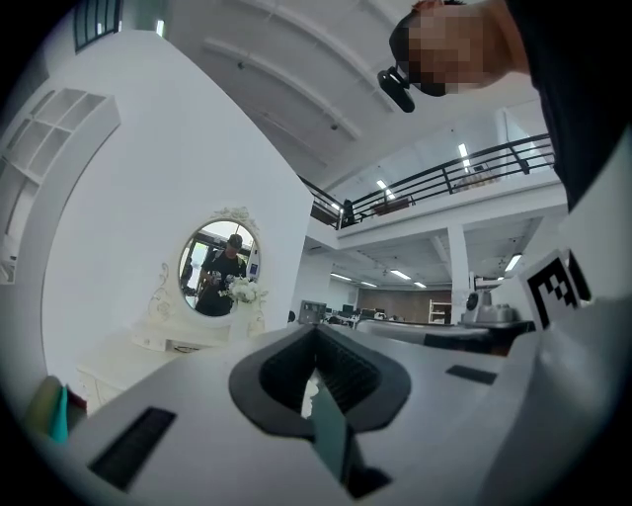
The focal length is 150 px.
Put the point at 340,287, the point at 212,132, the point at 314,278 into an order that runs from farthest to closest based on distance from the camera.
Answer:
the point at 340,287 → the point at 314,278 → the point at 212,132

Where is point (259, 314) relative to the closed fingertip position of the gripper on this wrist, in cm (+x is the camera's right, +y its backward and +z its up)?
(-33.5, -71.0, -31.6)

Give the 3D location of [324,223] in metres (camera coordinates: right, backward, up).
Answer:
(0.230, -3.374, 0.662)

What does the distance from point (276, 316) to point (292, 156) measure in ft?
15.886

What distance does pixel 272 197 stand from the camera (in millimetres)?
978

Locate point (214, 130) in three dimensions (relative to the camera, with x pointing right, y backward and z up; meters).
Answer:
(-0.688, -0.744, 0.843)

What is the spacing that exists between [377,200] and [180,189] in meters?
3.230

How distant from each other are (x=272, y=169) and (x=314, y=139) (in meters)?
3.797

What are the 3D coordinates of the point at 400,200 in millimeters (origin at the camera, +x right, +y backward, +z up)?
(1691, -2608, 1035)

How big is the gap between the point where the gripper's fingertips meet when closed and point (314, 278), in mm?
4033

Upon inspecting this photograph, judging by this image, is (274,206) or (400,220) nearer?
(274,206)

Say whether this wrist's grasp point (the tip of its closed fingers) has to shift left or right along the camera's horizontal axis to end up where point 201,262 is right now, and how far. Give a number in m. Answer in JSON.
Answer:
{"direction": "left", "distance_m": 0.603}

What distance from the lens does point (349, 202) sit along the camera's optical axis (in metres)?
3.623

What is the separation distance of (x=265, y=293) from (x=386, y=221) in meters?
2.193

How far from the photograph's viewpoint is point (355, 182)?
4604 mm

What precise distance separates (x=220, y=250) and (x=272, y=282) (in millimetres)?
358

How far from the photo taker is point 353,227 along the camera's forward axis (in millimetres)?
2940

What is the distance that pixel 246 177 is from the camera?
0.871 metres

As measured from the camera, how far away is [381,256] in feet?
11.866

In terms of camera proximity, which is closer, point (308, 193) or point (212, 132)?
point (212, 132)

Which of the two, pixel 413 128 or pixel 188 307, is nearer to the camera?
pixel 188 307

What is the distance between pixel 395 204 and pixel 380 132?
2.048m

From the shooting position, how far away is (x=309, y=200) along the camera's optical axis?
3.974ft

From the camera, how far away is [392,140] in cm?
279.1

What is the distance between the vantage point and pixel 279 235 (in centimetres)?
98.2

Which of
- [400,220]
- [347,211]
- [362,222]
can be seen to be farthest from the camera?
[347,211]

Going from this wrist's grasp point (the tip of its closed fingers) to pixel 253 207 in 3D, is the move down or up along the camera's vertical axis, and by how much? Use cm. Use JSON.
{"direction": "up", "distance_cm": 34.2}
